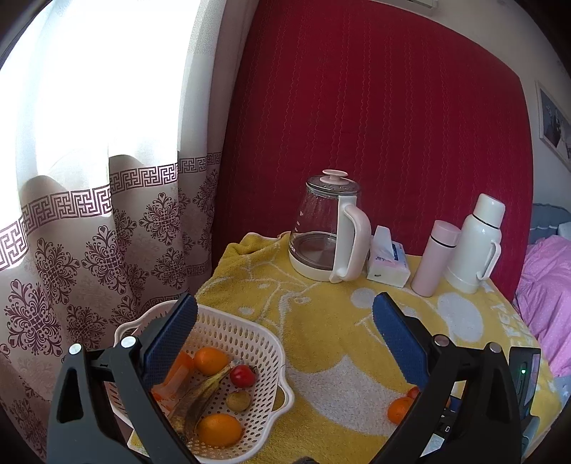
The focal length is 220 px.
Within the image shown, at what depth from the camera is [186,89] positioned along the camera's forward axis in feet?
1.682

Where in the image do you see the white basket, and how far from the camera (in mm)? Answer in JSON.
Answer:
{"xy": [250, 328], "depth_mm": 230}

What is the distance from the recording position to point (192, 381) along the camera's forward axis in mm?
195

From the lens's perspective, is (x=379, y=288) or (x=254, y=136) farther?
(x=254, y=136)

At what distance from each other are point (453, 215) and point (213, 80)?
44.48 inches

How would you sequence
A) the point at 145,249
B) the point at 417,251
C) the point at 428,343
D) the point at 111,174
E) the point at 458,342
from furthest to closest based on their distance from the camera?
the point at 417,251 > the point at 145,249 > the point at 111,174 > the point at 458,342 > the point at 428,343

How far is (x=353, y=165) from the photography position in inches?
32.04

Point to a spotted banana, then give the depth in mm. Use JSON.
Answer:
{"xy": [200, 396], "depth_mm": 167}

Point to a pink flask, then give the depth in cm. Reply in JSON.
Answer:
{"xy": [434, 259], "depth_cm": 36.9}

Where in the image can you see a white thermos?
[475,246]

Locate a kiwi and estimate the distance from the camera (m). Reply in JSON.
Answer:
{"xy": [238, 401], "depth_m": 0.181}

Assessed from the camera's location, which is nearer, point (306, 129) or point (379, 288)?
point (379, 288)

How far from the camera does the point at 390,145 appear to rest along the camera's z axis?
772 millimetres

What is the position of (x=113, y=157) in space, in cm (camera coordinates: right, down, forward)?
(-38.8, -17.5, 36.9)

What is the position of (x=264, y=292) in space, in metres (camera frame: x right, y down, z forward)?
(-0.033, 0.103, 0.376)

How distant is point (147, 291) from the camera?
56.8 cm

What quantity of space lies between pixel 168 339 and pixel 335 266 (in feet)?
1.169

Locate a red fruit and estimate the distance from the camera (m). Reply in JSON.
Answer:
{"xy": [243, 375], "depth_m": 0.211}

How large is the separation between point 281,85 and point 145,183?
68.9 centimetres

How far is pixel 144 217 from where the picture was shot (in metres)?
0.497

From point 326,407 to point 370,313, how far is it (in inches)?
7.46

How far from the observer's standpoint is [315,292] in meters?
0.395

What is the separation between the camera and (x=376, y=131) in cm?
77.1
